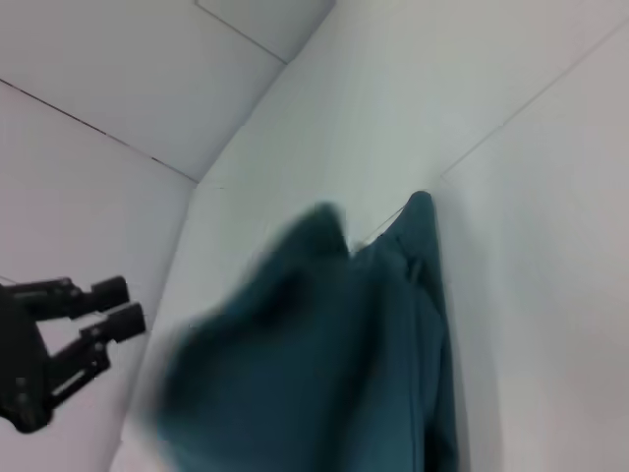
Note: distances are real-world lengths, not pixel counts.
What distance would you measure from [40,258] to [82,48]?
0.391m

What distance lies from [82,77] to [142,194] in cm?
25.5

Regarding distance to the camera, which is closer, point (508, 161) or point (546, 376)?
point (546, 376)

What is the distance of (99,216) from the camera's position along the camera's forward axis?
117.9 cm

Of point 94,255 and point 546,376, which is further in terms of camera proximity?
point 94,255

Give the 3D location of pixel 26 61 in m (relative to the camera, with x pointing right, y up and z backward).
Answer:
(-0.558, 0.334, -1.137)

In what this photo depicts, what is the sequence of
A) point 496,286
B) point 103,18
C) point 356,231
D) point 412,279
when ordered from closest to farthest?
point 496,286, point 412,279, point 356,231, point 103,18

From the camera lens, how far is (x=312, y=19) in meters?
1.023

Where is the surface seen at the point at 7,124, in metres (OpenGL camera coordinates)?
(-0.602, 0.219, -1.156)

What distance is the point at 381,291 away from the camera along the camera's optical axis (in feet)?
1.328

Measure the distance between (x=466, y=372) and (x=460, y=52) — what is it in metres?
0.310

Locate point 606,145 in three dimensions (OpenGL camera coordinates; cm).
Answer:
(16.0, 5.2, -33.6)

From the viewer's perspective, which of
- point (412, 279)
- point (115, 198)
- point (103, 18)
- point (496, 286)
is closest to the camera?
point (496, 286)

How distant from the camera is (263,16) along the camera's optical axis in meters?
1.025

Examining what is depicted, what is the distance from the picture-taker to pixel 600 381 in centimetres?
27.4

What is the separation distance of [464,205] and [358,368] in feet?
0.459

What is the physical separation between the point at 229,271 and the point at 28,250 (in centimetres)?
44.5

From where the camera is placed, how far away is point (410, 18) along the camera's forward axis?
67.7 centimetres

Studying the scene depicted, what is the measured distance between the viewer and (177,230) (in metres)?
1.268

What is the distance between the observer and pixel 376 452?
362mm

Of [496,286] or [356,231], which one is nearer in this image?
[496,286]

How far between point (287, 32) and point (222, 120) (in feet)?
0.827

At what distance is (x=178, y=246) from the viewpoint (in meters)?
1.238
